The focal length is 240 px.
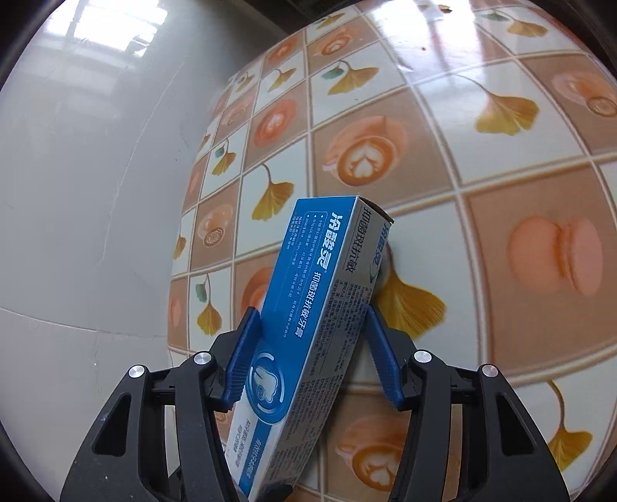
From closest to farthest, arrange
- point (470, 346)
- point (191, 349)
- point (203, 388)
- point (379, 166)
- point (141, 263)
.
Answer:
point (203, 388) → point (470, 346) → point (379, 166) → point (191, 349) → point (141, 263)

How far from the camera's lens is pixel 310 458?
114 mm

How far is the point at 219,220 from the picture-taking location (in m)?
0.238

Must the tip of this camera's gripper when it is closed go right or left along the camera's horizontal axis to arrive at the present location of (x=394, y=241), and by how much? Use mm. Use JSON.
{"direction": "right", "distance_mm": 39}

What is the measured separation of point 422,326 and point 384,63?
7.84 inches

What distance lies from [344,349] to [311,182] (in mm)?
114

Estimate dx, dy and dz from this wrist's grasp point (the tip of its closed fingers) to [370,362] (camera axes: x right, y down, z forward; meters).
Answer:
(0.027, 0.019, -0.018)

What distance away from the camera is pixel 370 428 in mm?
100

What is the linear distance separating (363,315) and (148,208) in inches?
15.83

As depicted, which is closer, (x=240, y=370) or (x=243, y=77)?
(x=240, y=370)

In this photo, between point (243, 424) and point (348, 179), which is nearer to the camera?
point (243, 424)

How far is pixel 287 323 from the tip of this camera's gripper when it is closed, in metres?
0.031

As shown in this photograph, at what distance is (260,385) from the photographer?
102 millimetres

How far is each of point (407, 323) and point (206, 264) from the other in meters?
0.207

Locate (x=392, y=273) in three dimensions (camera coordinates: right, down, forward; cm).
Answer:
(3.9, 1.0, 11.5)

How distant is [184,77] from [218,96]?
0.135 meters

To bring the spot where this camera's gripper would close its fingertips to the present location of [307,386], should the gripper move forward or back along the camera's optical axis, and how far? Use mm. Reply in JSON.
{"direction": "back", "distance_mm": 35}

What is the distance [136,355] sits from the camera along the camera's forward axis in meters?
0.280

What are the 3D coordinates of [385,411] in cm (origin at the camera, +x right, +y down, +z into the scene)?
(3.5, 8.0, 9.8)

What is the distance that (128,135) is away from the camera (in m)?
0.293

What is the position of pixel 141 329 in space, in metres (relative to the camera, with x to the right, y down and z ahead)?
(-0.287, 0.124, 0.298)

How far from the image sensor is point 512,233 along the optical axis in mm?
81

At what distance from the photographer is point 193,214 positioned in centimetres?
28.3

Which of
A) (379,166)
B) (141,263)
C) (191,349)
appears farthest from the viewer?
(141,263)

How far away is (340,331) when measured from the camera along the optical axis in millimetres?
101

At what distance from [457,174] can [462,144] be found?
0.066 ft

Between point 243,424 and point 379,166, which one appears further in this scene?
point 379,166
